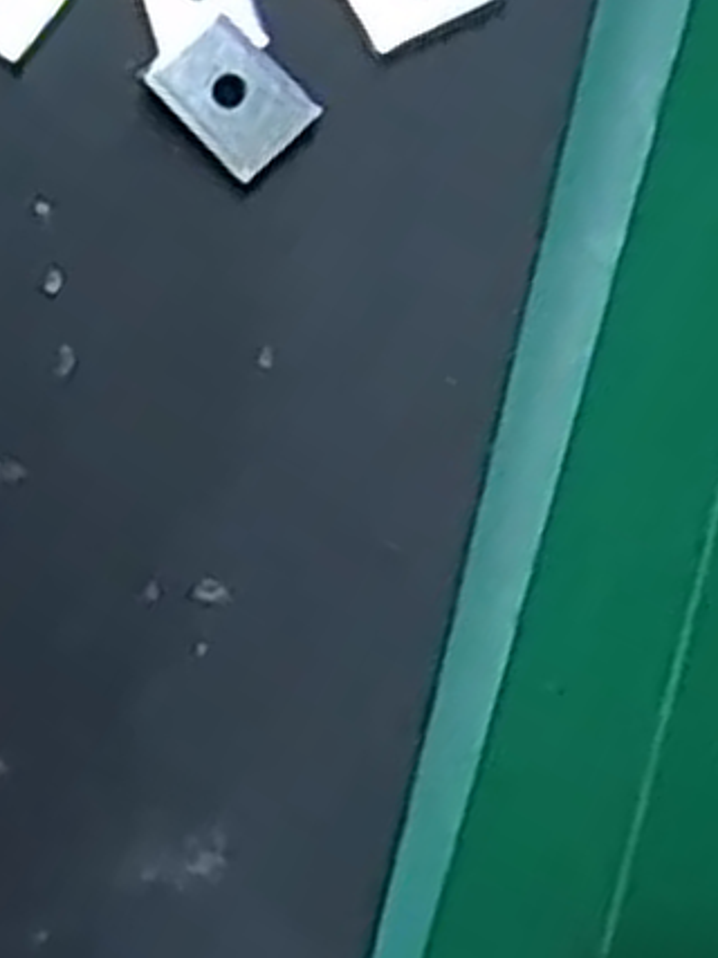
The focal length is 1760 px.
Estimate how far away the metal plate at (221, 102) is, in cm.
32.4
